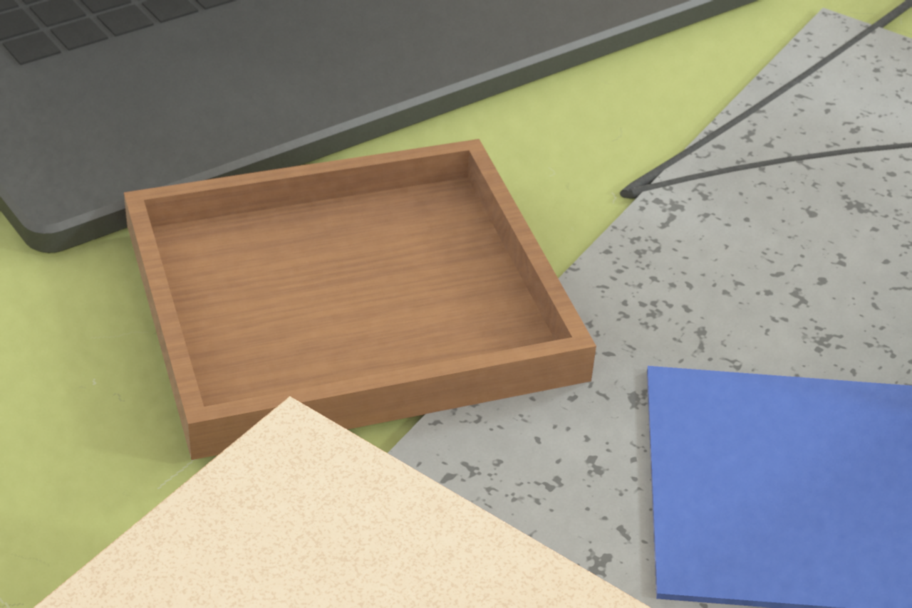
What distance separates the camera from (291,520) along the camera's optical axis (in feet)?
1.192

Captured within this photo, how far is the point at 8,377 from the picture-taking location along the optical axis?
1.594 feet

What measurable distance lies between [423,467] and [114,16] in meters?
0.252

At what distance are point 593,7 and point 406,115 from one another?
102mm

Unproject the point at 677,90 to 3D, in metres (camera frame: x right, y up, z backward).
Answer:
(0.085, 0.082, -0.621)

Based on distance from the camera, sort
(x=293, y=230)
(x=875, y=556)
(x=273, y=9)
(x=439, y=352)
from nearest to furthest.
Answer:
(x=875, y=556) → (x=439, y=352) → (x=293, y=230) → (x=273, y=9)

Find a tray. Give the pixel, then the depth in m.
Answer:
(350, 292), 0.513 m

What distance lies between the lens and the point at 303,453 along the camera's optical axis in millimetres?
379

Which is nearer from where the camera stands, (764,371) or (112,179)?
(764,371)

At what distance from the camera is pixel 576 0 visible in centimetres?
64.4

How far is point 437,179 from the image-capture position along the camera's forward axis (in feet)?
1.833

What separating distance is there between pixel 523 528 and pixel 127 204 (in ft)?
0.571

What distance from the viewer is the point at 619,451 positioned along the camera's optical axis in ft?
1.544

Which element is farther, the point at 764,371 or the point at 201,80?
the point at 201,80

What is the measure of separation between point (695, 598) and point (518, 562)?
0.090 meters

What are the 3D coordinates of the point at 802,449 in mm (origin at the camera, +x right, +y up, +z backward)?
(101, -42, -471)

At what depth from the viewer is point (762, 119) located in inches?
23.73

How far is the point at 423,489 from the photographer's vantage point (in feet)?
1.222
